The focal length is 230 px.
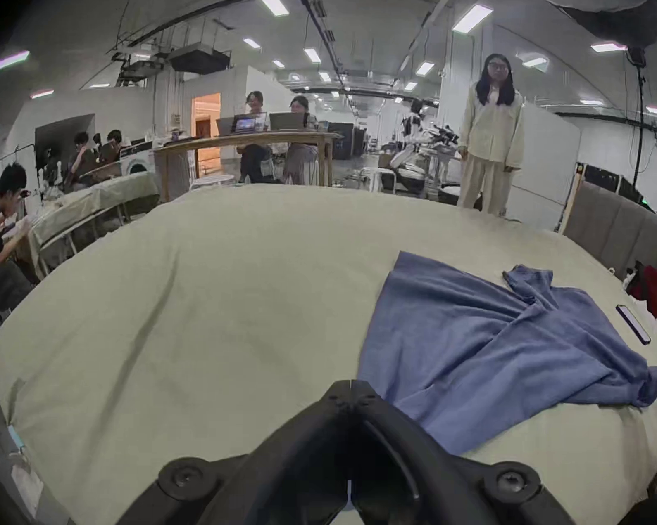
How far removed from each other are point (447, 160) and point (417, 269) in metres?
3.589

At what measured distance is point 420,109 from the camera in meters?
2.980

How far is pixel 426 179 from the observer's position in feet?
11.545

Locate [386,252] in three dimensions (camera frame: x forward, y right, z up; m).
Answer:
(0.483, 0.121, 0.021)

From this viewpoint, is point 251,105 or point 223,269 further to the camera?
point 251,105

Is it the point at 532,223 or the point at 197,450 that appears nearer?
the point at 197,450

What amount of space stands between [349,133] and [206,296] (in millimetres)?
7885

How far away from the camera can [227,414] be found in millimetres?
174

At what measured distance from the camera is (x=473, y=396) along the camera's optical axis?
0.180 metres

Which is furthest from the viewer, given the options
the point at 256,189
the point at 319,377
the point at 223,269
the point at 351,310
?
the point at 256,189

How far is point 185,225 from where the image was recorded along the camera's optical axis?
60.1 centimetres

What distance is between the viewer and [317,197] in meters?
0.864

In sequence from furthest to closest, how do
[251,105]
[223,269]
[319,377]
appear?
[251,105] > [223,269] > [319,377]

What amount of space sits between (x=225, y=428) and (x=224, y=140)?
200.5 centimetres

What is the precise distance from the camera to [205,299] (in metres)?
0.321

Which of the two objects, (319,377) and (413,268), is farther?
(413,268)

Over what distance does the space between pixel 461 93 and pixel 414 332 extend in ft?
20.431

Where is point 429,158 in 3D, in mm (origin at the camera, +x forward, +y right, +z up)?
(3462, 1650, 1784)

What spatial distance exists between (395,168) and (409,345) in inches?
143.05

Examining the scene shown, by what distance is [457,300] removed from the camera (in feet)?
1.018

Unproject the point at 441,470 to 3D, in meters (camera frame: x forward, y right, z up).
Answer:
(0.044, 0.031, -0.060)

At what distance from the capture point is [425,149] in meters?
3.242

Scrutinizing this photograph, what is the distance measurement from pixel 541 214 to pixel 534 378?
11.493 ft
